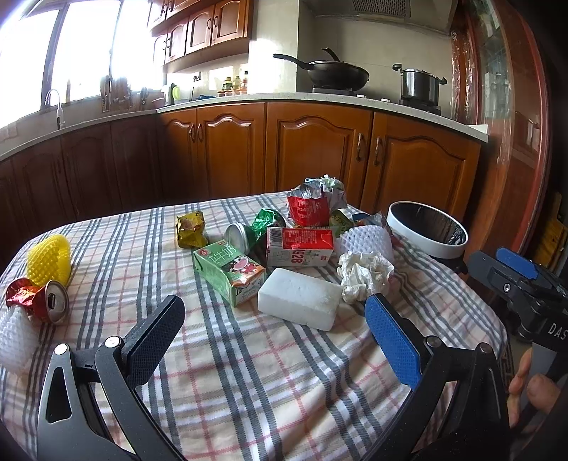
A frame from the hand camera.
At what distance from the camera does the spot at pixel (431, 223) appear?
Answer:
It's about 45.0 cm away.
Find the distance between the spot at pixel (165, 100) and the camera.
Answer:
Roughly 129.8 cm from the viewpoint.
Taking depth into account, what's the distance between the spot at pixel (398, 398) and the spot at pixel (200, 226)?
Answer:
The distance is about 31.8 cm.
Which of the spot at pixel (200, 226) or the spot at pixel (170, 125) is the shorter distance from the camera?
Answer:
The spot at pixel (200, 226), it seems.
how far away is the spot at pixel (398, 398) from the camera in this shot
Answer:
The spot at pixel (398, 398) sits about 12.4 cm away.
In three-dimensional space, how far apart are the spot at pixel (165, 100) and the spot at pixel (343, 349)?
Answer:
Close to 181.7 cm.
